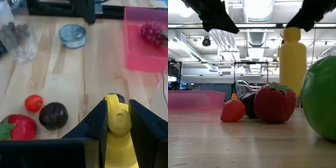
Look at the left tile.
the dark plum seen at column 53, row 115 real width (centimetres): 5.4
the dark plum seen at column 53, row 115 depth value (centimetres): 29.4
